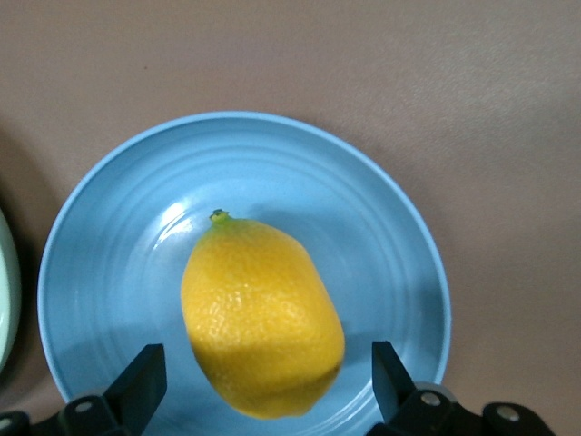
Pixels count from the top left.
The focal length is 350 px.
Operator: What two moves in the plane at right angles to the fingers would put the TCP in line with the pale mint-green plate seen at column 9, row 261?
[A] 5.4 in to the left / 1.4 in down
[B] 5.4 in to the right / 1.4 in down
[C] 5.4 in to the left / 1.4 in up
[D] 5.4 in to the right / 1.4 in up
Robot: [C]
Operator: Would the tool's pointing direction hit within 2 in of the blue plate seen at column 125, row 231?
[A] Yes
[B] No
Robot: [B]
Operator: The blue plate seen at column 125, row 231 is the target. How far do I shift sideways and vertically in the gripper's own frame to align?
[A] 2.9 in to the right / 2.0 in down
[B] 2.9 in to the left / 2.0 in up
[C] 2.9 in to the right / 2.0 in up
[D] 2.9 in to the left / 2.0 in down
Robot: [B]
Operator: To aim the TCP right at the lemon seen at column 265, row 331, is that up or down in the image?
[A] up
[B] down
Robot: [A]
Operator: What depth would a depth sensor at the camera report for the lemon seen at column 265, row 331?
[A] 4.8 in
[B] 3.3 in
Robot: [A]
